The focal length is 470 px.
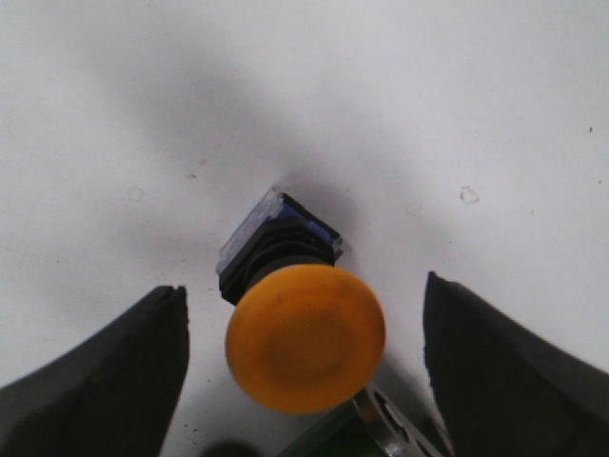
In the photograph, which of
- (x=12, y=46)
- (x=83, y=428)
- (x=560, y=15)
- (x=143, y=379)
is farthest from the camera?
(x=560, y=15)

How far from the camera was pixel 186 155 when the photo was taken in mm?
165

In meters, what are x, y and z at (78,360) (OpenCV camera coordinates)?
(-0.038, 0.025, 0.078)

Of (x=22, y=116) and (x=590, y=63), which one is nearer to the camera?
(x=22, y=116)

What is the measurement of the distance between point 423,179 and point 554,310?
0.305 ft

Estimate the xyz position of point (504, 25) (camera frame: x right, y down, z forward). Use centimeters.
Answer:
(7.4, -6.7, 17.4)

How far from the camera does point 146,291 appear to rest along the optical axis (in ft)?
0.58

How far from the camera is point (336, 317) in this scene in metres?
0.11

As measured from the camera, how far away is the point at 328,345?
110 millimetres

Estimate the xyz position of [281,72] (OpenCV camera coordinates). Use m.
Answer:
(-0.008, -0.047, 0.164)

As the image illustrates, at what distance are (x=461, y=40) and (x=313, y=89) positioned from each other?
0.190 feet

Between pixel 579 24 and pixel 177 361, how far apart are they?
0.18 metres

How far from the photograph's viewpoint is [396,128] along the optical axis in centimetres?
17.7

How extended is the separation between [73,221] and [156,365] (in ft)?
0.29

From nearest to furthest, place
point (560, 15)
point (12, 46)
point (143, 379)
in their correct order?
1. point (143, 379)
2. point (12, 46)
3. point (560, 15)

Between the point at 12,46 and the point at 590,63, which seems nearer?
the point at 12,46

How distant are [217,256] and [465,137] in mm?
107

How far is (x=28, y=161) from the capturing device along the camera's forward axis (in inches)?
6.16

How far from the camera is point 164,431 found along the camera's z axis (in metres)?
0.10

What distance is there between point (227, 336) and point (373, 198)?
9.2 centimetres

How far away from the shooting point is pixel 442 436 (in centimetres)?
20.7

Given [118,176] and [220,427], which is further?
[220,427]

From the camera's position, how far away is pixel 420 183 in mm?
185
